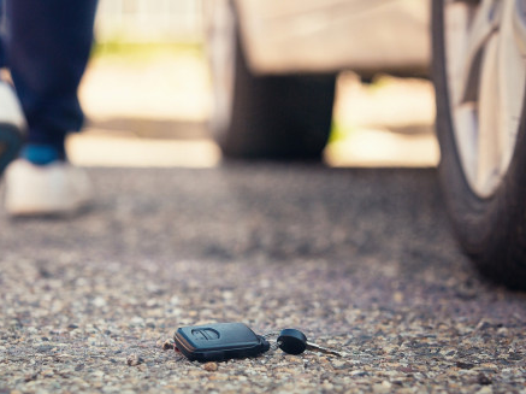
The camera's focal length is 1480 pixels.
(1) What distance separates the point at [417, 37] from the camera? I need it in meters.
Solution: around 2.70 meters
(2) Which of the white sneaker at [46, 188] and the point at [22, 386] is the camera farther from?
Solution: the white sneaker at [46, 188]
(3) which of the point at [242, 359] and the point at [330, 16] does the camera see from farther away
Solution: the point at [330, 16]
(4) How far do you reckon the point at [22, 386] is from the white sneaker at [46, 188]? I need it in meters.
Solution: around 1.16 meters
(5) The point at [242, 359] to the point at [417, 37], how far? I need it in meters.
Solution: around 1.09 meters
